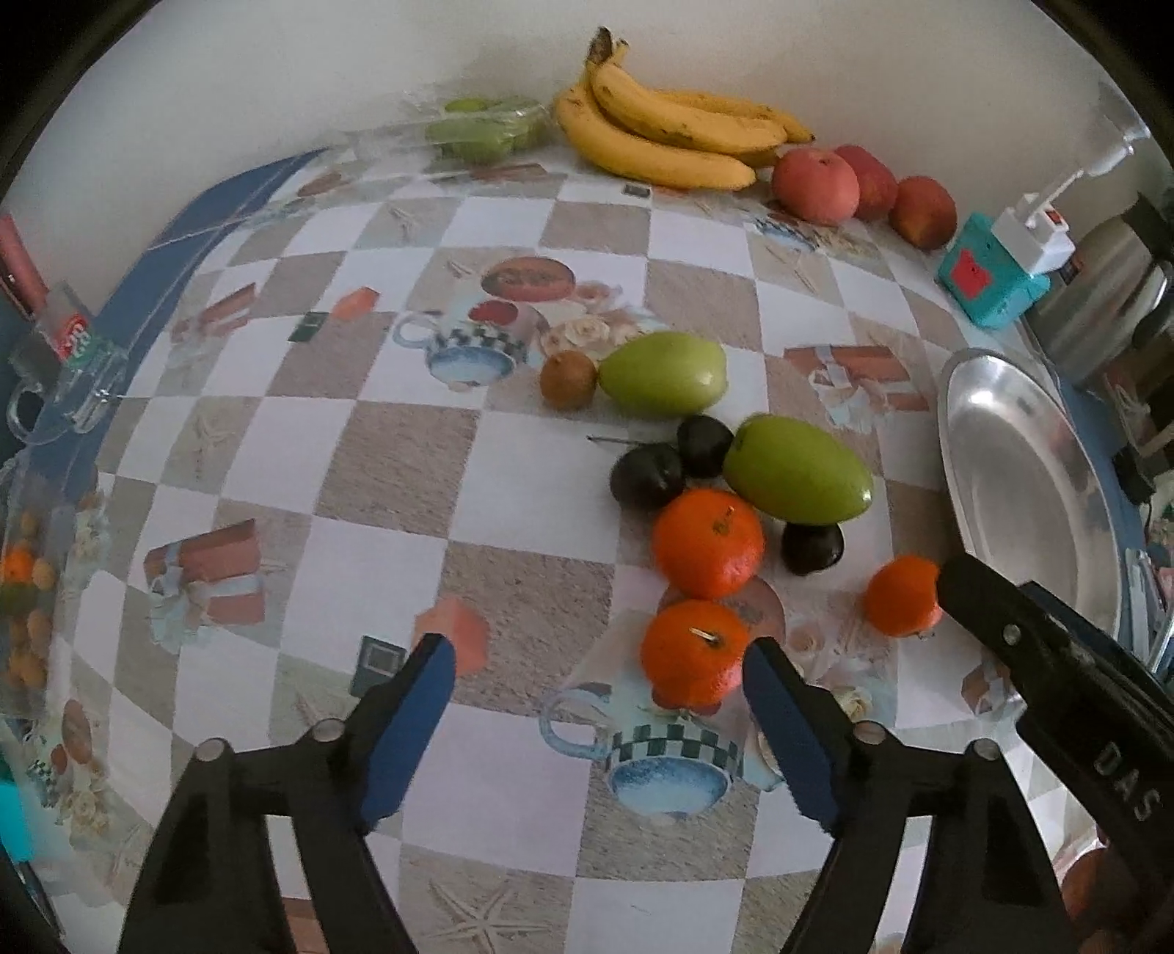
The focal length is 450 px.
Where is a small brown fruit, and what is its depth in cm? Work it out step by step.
Pixel: (569, 376)
Edge pixels: (539, 380), (596, 380)
Span in pixels = 596 - 539 = 57 px
Actual span ~ 2.4 cm
Distance = focal length * actual span / span in pixels = 450 * 2.4 / 57 = 18.9 cm
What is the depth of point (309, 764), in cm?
5.5
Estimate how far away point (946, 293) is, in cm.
27.3
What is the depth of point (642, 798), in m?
0.14
